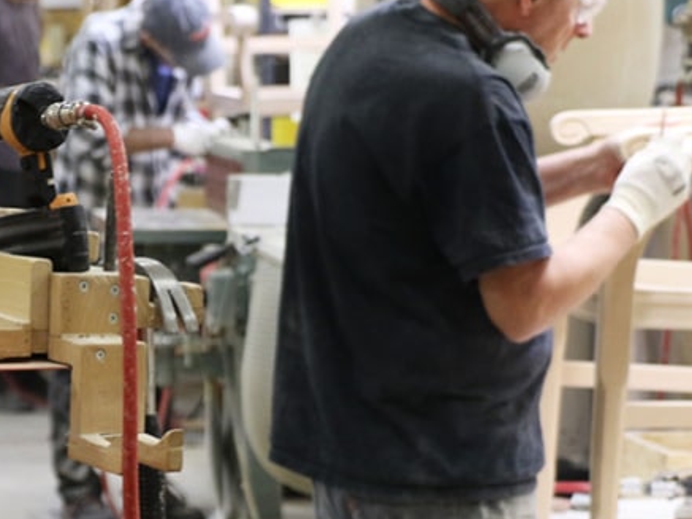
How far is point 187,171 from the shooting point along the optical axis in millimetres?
10998

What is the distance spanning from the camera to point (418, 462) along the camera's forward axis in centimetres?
484

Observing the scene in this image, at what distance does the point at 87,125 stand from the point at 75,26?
12.9 metres

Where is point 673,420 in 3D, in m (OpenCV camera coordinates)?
(0.64, 0.31, 6.78)

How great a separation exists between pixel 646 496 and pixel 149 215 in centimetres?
157

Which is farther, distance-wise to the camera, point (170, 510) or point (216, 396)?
point (170, 510)

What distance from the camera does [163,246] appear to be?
8.33m

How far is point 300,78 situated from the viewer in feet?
27.4

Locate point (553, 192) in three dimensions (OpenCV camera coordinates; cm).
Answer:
(34, -11, 575)

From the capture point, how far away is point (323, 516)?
5136 millimetres

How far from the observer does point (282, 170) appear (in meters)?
8.11

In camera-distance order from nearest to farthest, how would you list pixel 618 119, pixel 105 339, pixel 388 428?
pixel 105 339 < pixel 388 428 < pixel 618 119

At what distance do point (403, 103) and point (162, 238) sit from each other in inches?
139

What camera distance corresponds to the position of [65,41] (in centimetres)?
1693

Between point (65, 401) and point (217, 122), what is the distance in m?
1.74

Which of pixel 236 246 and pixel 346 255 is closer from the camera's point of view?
pixel 346 255

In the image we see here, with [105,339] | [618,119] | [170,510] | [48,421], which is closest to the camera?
[105,339]

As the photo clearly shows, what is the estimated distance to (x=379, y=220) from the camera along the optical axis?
191 inches

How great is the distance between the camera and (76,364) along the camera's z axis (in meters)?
3.70

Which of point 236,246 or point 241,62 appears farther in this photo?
point 241,62

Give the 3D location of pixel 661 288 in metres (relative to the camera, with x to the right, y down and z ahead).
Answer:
(0.59, 0.06, 6.57)

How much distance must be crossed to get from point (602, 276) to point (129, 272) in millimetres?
1407

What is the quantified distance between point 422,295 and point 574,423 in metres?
4.17
